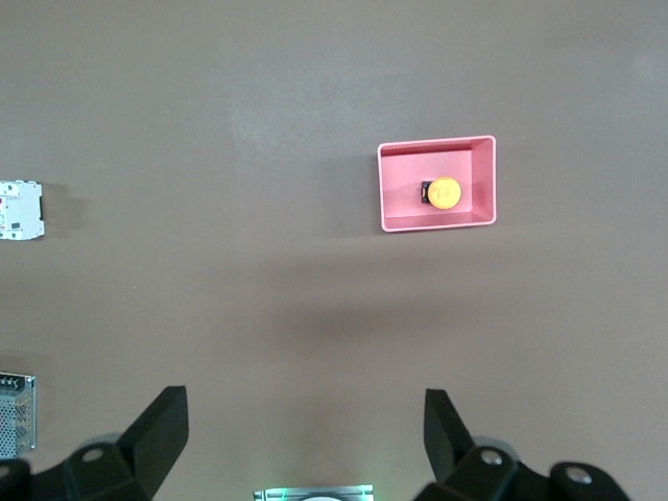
Prompt: Given a 0.06m finger opening, is the yellow button seen at (444, 193) too wide? Return a boolean.
Response: False

Prompt: camera fixed. does the pink bin seen at (462, 159) move left or right to get centred horizontally?
Response: Left

Prompt: The spot occupied by the pink bin seen at (462, 159) is where the yellow button seen at (444, 193) needs to end up; what move in the camera's left/right, up/down and forward/back directions gets it there?
Response: Right 0.046m, up 0.058m, forward 0.072m

